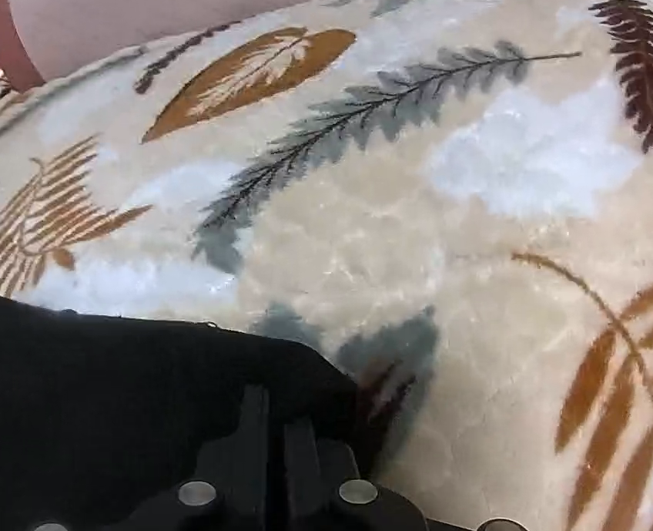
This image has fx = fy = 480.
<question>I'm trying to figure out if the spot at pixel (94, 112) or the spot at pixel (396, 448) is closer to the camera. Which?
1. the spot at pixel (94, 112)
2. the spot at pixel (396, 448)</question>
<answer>2</answer>
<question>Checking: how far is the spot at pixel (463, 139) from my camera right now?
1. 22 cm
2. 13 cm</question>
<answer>1</answer>
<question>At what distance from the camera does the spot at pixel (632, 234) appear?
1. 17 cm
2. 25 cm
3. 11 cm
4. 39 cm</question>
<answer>1</answer>
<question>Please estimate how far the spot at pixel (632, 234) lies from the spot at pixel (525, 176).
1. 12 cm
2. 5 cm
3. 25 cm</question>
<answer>2</answer>
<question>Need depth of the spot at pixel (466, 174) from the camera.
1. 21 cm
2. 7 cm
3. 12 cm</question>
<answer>1</answer>
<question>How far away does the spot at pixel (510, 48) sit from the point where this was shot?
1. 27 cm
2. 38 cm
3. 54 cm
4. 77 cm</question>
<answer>1</answer>
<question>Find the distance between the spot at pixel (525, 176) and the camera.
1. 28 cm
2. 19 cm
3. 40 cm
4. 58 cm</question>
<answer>2</answer>
